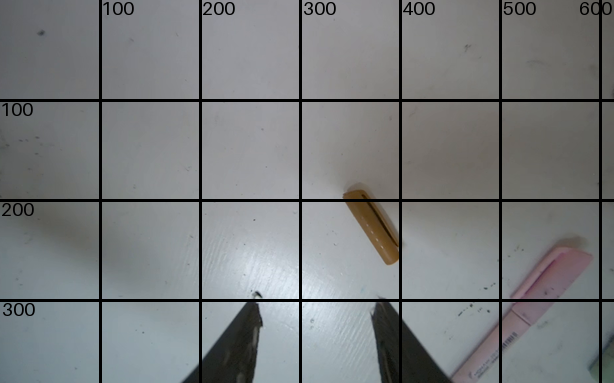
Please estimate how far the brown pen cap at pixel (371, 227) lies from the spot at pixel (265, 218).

83 millimeters

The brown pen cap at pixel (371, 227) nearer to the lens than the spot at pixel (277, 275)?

Yep

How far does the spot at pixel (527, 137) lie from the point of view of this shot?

145 millimeters

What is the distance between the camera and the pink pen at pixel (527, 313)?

148 millimeters

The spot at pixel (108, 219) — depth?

206 millimeters

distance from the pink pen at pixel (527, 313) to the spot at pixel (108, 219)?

337 millimeters

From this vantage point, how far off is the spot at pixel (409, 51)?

152 millimeters

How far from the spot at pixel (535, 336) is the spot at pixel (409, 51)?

215 millimeters

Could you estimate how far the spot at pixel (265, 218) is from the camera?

181 millimeters

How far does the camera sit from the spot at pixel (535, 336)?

157 millimeters

